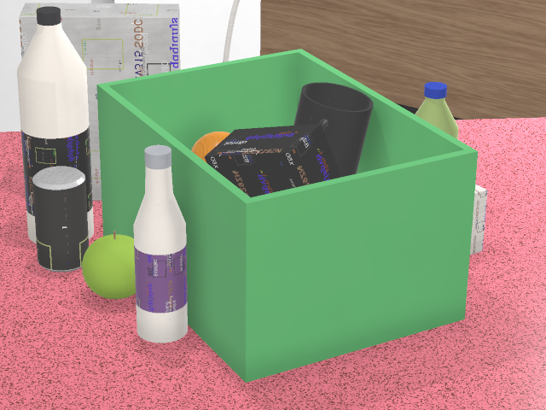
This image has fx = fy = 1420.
sensor-to-box at pixel (x=274, y=158) distance = 1.65 m
pixel (x=124, y=136) camera distance = 1.75 m
estimated depth of pixel (x=470, y=96) = 4.72 m
real distance the box at pixel (x=274, y=158) to pixel (x=450, y=241) = 0.23 m
viewer distance to pixel (x=307, y=152) = 1.65 m
the can at pixel (x=60, y=218) depth (from camera) = 1.78 m
the bottle at pixel (x=53, y=108) distance from viewpoint = 1.79 m
